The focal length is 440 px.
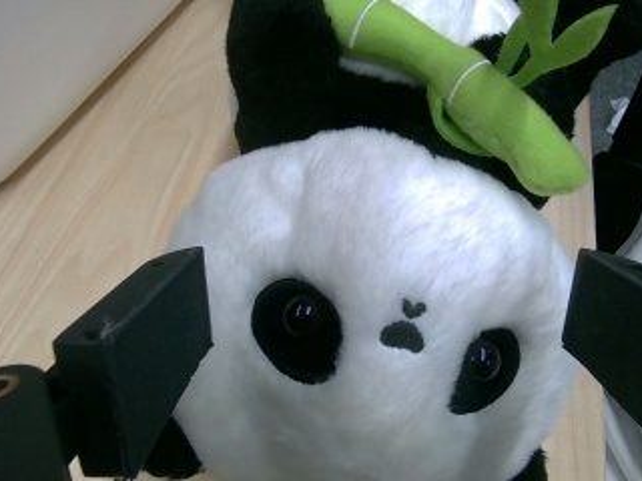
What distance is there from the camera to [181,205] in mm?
236

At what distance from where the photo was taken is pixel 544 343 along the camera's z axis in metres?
0.103

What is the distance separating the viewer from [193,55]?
283mm

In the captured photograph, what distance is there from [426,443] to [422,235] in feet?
0.162

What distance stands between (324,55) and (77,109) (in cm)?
19.8

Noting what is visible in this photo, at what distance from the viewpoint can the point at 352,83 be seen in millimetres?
135

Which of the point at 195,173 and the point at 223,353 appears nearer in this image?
the point at 223,353

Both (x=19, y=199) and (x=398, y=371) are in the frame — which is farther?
(x=19, y=199)

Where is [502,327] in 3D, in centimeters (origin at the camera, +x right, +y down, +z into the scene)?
(4.6, 2.2, 10.7)

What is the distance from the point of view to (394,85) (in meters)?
0.133

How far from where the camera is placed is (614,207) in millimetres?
381

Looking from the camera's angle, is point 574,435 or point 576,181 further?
point 574,435

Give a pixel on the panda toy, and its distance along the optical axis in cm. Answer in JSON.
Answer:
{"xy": [376, 331], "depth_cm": 9.7}

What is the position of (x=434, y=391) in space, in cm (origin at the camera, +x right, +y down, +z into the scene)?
(2.6, 3.5, 9.8)

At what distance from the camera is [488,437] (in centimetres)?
11.4

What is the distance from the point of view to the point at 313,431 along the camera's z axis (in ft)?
0.334

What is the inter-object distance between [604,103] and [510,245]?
1230 millimetres

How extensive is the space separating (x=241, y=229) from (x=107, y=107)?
19.6 centimetres
